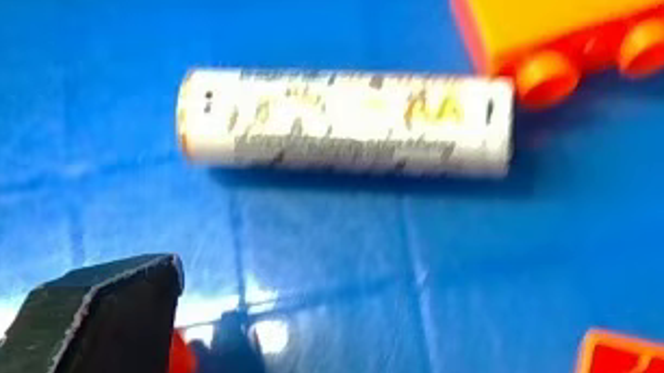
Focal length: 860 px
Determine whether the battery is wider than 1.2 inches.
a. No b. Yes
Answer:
a
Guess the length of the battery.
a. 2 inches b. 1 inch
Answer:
a
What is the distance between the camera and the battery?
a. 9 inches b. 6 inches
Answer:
b
